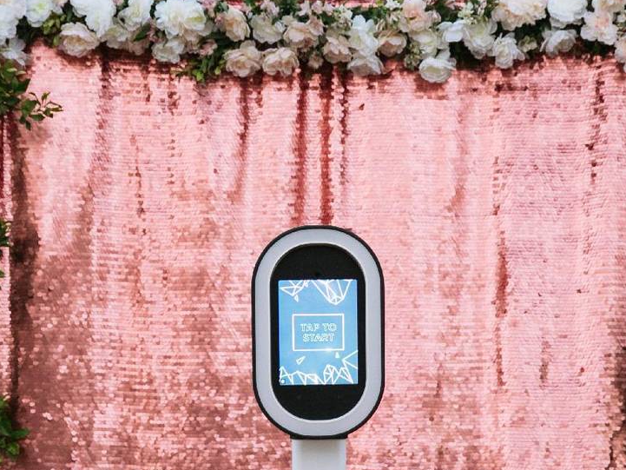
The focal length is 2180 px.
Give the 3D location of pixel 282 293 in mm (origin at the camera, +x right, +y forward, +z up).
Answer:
(-68, 4852, -130)

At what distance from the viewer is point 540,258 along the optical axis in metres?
7.20

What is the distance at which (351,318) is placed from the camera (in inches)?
191

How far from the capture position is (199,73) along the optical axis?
24.0 ft

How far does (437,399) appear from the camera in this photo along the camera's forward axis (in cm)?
713

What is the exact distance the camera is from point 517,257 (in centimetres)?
721

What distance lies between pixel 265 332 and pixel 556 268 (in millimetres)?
2530

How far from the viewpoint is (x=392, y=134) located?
731cm

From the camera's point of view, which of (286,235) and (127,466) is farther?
(127,466)

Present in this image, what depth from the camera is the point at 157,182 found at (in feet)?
23.9

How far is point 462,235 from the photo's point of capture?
7.24 metres

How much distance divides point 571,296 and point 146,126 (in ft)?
5.02

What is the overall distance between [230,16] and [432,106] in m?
0.75

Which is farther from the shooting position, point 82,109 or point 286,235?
point 82,109

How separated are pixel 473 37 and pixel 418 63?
22 centimetres

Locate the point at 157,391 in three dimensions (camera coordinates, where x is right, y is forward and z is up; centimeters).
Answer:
(-51, 711, -51)

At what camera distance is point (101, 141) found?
7.26 meters

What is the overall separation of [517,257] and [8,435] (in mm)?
1764

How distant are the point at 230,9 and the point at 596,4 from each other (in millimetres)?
1221

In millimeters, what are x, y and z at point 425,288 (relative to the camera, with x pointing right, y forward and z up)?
(373, 7197, -178)
